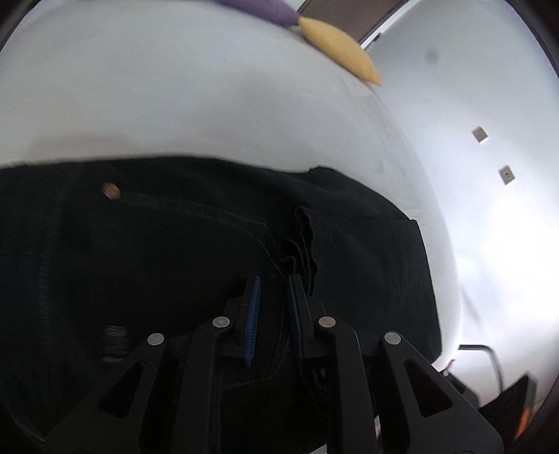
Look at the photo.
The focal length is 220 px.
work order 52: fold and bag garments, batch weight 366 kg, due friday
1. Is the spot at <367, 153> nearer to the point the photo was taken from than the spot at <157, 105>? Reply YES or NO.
NO
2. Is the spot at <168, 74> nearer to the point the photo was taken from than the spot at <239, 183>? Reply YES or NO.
NO
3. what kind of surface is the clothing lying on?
a plain white surface
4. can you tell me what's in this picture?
a gripper is reaching over a piece of black clothing that looks like denim, spread on a white surface with a yellow and a purple object near the top edge.
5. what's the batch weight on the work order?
the batch weight is 366 kg.
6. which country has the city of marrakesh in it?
morocco
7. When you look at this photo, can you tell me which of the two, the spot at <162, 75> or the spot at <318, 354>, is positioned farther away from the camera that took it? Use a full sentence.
Between the spot at <162, 75> and the spot at <318, 354>, the object deeper in the scene is the spot at <162, 75>.
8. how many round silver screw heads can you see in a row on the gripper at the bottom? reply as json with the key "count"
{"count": 4}
